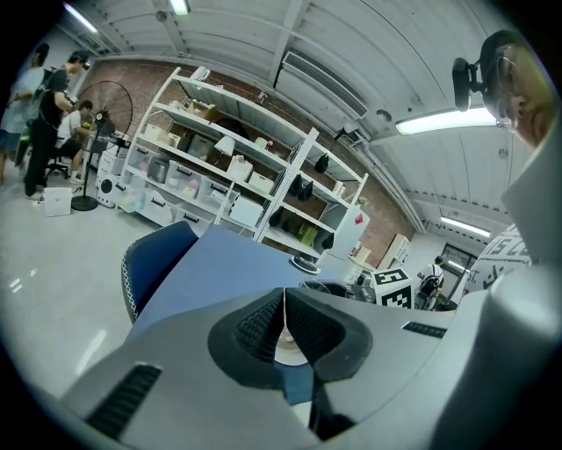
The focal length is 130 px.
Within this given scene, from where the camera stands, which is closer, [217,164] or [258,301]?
[258,301]

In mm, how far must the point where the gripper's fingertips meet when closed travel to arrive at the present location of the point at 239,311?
53

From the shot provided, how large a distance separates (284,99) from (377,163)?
6.103ft

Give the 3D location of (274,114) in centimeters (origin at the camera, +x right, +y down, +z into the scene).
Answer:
(-7.8, -118.7, 121.5)

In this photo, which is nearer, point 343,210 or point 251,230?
point 251,230

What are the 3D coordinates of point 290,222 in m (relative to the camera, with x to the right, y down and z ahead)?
(0.103, -0.002, 1.561)

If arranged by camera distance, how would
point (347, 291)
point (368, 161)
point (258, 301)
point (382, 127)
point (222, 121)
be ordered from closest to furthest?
point (258, 301), point (347, 291), point (222, 121), point (382, 127), point (368, 161)

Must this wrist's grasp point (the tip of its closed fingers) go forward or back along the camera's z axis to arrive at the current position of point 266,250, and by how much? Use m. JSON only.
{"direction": "forward", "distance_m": 0.518}

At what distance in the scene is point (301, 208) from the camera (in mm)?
2255

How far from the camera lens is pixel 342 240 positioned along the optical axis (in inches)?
74.19

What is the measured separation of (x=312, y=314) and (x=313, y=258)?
81.77 inches

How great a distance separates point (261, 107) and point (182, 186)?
1.215 meters

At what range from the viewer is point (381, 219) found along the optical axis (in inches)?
108.04

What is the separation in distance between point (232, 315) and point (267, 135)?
2209 mm

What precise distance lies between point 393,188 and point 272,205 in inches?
103.89

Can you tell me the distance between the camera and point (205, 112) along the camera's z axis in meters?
1.073

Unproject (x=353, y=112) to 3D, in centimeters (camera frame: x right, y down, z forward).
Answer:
(96.0, -147.2, 133.8)

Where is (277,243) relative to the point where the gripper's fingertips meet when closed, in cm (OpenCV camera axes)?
(-8.1, 28.7, 202.4)

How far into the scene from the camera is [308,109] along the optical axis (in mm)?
1681

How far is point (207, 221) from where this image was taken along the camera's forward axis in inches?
53.34

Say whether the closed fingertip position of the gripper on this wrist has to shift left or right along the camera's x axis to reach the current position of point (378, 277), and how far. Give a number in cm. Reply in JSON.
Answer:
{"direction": "right", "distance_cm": 15.7}

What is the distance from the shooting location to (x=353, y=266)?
7.263 feet

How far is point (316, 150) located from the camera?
60.52 inches

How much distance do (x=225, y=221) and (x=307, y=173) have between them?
1505 millimetres

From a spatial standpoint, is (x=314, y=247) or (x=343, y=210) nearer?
(x=343, y=210)

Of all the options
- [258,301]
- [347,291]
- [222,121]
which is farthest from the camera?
[222,121]

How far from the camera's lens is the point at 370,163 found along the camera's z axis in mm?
2016
